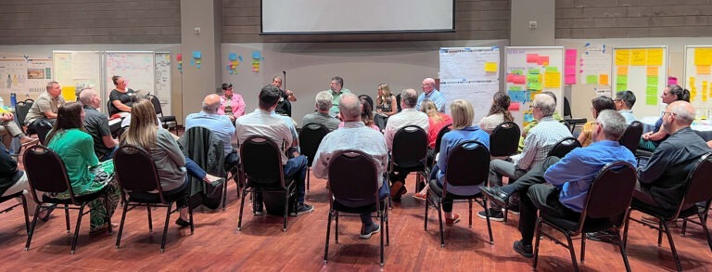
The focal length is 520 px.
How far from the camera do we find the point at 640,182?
3.61m

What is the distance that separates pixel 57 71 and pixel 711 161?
35.1 feet

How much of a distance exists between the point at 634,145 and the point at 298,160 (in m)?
3.23

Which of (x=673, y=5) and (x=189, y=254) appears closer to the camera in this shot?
(x=189, y=254)

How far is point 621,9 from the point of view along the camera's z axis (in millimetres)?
8883

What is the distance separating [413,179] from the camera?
6320mm

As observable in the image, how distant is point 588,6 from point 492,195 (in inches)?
264

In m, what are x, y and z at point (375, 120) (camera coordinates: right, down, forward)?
(0.29, -0.23, 7.68)

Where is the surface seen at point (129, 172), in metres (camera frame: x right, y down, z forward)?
(-1.60, 0.25, 3.66)

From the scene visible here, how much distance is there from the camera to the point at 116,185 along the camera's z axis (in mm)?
4047

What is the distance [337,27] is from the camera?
9547 millimetres

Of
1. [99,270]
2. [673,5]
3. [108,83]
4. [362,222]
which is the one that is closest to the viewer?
[99,270]

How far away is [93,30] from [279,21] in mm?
4217

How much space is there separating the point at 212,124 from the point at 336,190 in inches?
71.8

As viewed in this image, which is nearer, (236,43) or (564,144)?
(564,144)

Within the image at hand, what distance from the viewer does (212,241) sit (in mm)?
4000

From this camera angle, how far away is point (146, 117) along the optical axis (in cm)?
379

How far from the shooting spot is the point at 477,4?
941cm

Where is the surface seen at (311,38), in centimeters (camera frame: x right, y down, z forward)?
(-86, -185, 989)

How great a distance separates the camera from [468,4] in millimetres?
9438

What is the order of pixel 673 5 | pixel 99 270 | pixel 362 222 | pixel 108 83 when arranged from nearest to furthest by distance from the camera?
1. pixel 99 270
2. pixel 362 222
3. pixel 673 5
4. pixel 108 83

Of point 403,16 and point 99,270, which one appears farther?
point 403,16

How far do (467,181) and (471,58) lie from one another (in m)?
4.88
